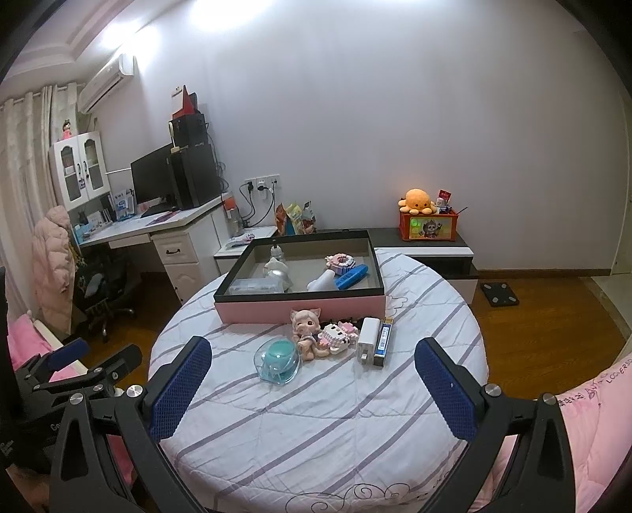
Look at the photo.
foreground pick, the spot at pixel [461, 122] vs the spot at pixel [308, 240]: spot at pixel [308, 240]
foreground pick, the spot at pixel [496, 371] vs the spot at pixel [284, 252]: spot at pixel [284, 252]
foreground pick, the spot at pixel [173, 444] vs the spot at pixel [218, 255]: spot at pixel [173, 444]
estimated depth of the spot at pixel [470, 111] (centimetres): 98.2
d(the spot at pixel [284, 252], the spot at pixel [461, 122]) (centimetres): 134.9
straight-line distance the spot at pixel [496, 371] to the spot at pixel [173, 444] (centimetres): 129.1
